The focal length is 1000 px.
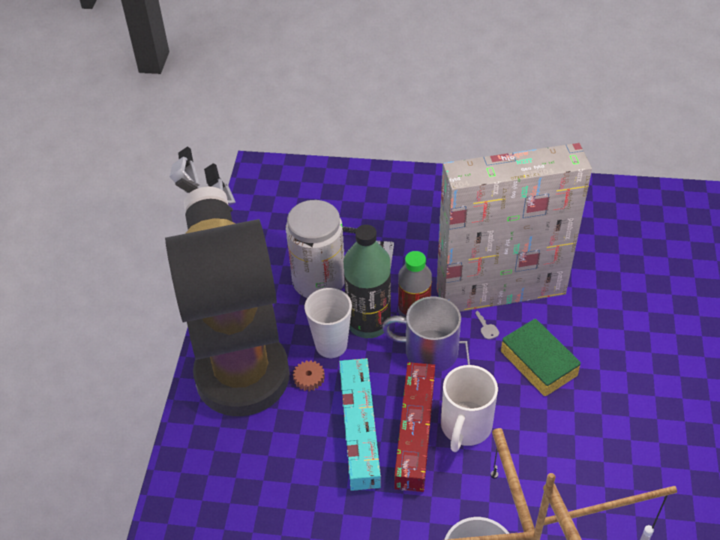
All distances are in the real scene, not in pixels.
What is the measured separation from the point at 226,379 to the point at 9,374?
123.7 centimetres

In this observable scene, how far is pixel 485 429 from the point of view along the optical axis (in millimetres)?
1413

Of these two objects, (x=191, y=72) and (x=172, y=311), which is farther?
(x=191, y=72)

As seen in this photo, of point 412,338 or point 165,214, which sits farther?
point 165,214

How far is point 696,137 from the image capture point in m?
2.97

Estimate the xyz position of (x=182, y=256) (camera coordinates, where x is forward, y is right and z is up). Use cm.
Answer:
(118.3, -20.9, 1.6)

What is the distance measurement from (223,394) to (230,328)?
16.8 centimetres

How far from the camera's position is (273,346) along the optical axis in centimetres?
151.0

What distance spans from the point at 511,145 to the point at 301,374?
5.425ft

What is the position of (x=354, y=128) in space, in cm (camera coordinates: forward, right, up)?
(303.9, -1.7, 42.9)

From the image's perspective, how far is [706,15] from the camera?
3.36 m

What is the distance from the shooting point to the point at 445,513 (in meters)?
1.36

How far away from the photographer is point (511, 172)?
4.558 ft

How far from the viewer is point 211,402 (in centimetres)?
146.0

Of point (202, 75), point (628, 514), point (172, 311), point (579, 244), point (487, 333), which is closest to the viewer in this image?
point (628, 514)

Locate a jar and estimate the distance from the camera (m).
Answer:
(315,247), 1.508 m

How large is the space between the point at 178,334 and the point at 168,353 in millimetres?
61

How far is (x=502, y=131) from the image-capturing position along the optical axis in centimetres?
301.3
